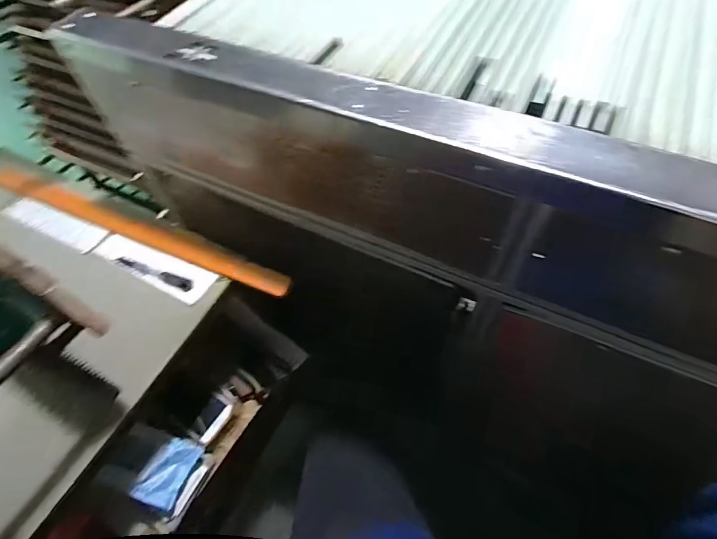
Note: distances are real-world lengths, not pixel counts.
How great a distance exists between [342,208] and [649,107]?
326mm

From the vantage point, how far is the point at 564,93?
0.41 metres

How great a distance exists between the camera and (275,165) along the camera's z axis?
48.0cm

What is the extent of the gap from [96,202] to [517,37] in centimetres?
72.9

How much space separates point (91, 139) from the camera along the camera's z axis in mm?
1049

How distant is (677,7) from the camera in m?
0.47

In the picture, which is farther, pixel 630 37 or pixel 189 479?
pixel 189 479

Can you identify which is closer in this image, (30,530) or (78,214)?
(30,530)

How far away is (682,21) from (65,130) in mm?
1198

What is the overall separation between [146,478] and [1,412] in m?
0.21

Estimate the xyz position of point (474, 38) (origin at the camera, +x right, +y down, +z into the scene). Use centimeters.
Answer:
(12.8, -25.5, 44.8)

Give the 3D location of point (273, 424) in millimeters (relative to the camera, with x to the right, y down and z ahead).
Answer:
(-215, 391, 1024)

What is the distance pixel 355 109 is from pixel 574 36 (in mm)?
274

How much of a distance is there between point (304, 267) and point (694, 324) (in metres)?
0.60

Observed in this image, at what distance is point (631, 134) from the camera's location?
1.249 feet

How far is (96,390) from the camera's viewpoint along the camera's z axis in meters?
0.52

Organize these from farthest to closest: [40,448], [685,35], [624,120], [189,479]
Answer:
[189,479] → [40,448] → [685,35] → [624,120]

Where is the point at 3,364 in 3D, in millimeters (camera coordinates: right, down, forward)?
(-298, 80, 340)

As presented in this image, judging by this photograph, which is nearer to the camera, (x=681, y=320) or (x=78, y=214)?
(x=681, y=320)

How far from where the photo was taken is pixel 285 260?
79.4 centimetres

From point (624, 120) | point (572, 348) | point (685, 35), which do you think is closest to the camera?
point (624, 120)

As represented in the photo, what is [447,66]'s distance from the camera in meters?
0.42

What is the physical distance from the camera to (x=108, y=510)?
700 mm
